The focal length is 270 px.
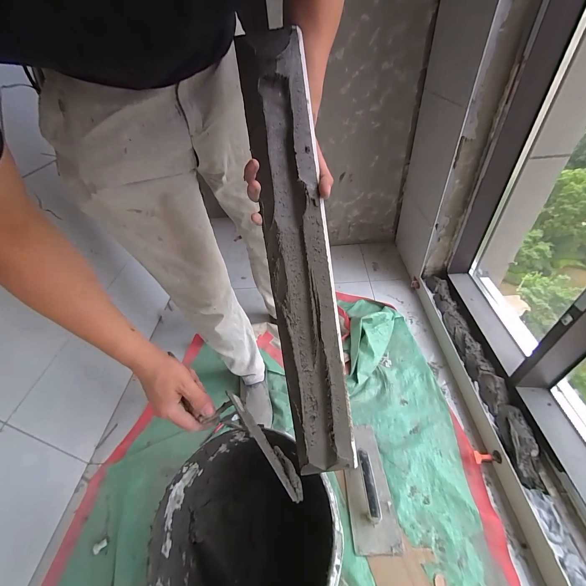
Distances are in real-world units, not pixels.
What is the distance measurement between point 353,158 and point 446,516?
1380 mm

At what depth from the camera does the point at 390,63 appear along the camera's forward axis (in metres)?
1.082

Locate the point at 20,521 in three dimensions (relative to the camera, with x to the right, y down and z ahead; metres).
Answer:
(-0.696, 0.584, 0.698)

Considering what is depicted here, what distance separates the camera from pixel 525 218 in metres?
1.014

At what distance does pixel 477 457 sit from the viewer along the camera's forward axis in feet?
2.545

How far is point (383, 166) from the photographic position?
136.1 centimetres

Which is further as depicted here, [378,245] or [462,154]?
[378,245]

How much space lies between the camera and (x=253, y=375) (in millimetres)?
939

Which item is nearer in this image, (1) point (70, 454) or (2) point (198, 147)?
(2) point (198, 147)

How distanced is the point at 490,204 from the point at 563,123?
0.274 meters

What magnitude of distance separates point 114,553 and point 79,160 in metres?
0.937

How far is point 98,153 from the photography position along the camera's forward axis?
45.0 cm

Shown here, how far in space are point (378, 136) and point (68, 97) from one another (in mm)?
1190

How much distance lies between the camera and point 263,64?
0.406 meters

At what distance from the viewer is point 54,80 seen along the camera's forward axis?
0.420 m

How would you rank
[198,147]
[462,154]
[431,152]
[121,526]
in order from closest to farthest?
[198,147], [121,526], [462,154], [431,152]

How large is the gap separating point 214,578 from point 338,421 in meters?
0.416

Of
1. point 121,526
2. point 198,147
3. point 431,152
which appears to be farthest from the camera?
point 431,152

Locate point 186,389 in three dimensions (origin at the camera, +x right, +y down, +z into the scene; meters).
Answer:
(-0.173, 0.157, 0.442)

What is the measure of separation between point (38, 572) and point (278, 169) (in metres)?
1.141

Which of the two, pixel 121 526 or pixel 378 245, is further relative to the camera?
pixel 378 245

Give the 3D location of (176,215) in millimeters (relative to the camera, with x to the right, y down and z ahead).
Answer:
(-239, -159, 559)

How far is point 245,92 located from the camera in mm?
423
